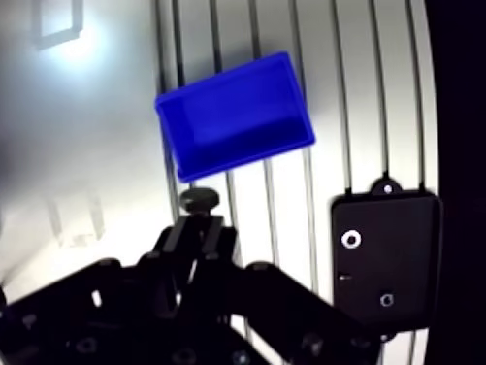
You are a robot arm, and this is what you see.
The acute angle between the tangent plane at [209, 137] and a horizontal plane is 1 deg.
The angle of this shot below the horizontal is 78 deg.
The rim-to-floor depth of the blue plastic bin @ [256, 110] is 0.067 m.
